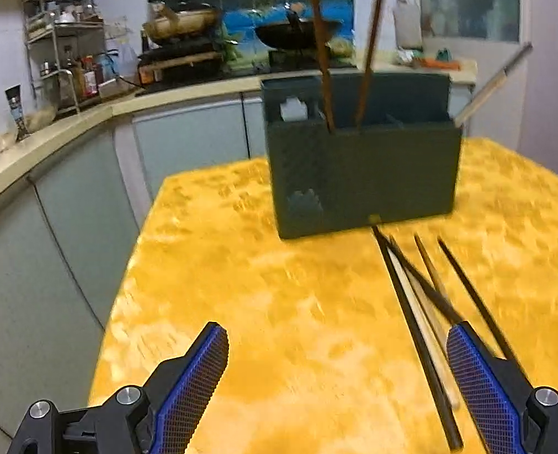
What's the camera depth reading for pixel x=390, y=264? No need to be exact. approximately 12 in
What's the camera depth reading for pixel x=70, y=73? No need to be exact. approximately 38 in
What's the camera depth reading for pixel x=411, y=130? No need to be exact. approximately 12 in
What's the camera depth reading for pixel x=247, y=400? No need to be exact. approximately 8 in
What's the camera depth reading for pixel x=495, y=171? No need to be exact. approximately 18 in
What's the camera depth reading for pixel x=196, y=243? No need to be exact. approximately 15 in
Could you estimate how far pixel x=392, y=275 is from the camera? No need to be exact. approximately 11 in
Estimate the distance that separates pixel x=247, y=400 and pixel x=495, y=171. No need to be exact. approximately 20 in
